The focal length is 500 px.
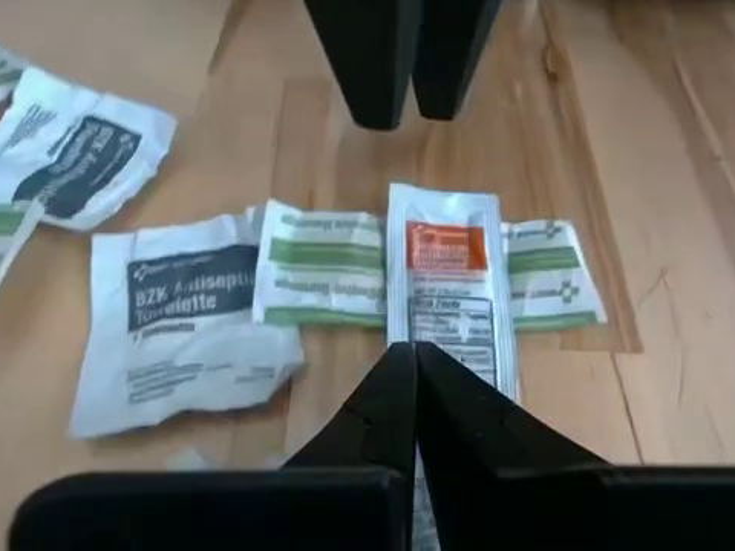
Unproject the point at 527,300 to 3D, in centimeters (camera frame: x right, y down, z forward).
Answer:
(4.2, 0.7, 12.9)

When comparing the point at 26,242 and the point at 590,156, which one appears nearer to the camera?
the point at 26,242

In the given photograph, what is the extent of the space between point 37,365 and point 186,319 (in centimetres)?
3.5

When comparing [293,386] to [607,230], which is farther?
[607,230]

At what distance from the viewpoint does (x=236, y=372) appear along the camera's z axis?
0.114 meters

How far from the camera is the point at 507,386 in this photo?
11.7 cm

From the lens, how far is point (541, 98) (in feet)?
0.564

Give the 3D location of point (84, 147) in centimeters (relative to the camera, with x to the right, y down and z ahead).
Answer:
(-8.3, -3.8, 14.5)

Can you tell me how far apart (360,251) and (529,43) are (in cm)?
11.8

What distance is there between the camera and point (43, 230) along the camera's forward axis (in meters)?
0.133

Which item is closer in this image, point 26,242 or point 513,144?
point 26,242

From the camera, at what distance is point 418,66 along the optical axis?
0.480 feet

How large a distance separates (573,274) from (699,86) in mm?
105

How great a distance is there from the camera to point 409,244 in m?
0.135

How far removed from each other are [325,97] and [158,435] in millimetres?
117

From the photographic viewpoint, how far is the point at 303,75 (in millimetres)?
173

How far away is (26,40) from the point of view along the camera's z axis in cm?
17.6

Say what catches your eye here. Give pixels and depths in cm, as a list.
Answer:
- orange-labelled packet [443, 291]: 12.9 cm
